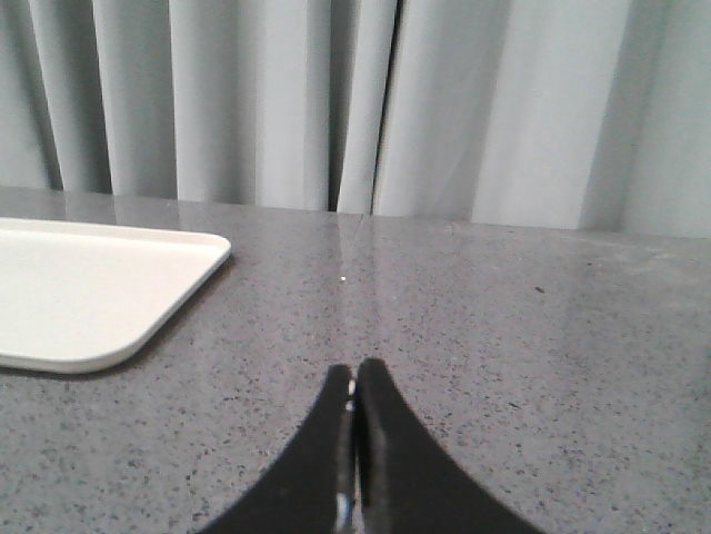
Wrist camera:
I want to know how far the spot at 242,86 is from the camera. Estimated at 64.6 centimetres.
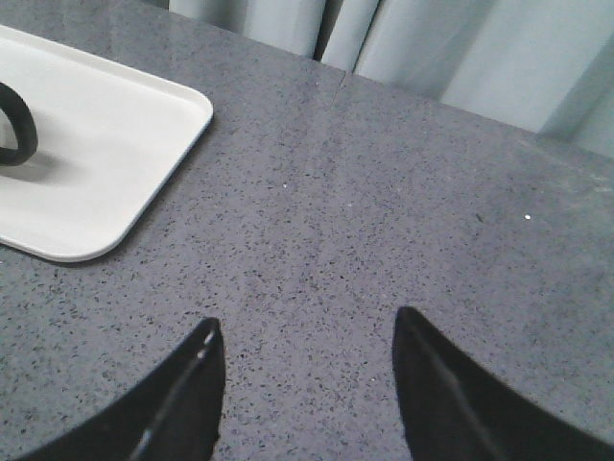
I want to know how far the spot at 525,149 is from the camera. Estimated at 53.3 centimetres.
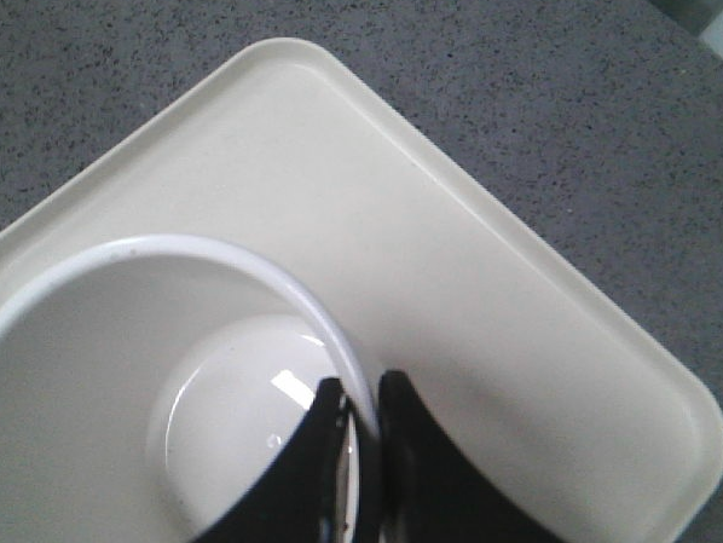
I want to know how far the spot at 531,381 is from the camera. Estimated at 27.9 centimetres.
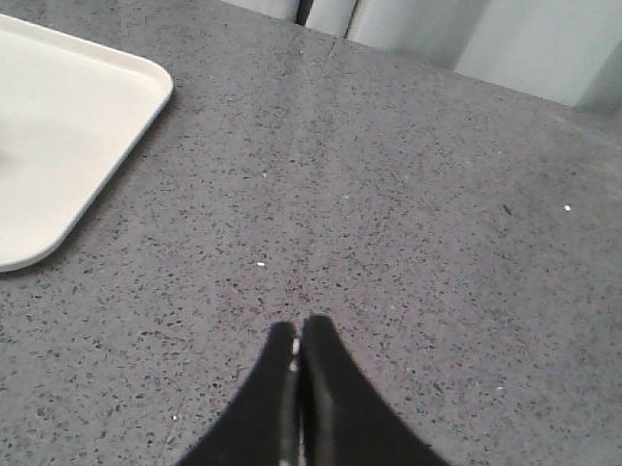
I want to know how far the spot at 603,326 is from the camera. Estimated at 37.3 centimetres.
